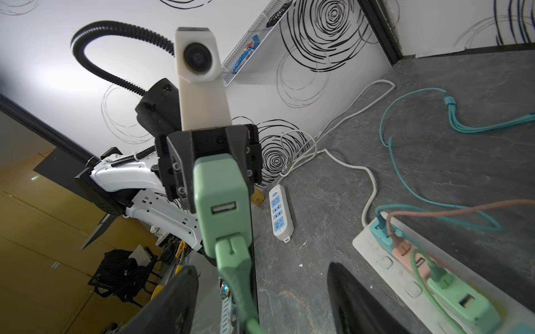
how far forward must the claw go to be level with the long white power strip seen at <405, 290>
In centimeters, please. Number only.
8.7
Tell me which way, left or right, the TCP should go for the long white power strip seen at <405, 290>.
right
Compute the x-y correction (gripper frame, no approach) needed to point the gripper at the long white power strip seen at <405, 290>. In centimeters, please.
18.3 right; 15.2 down
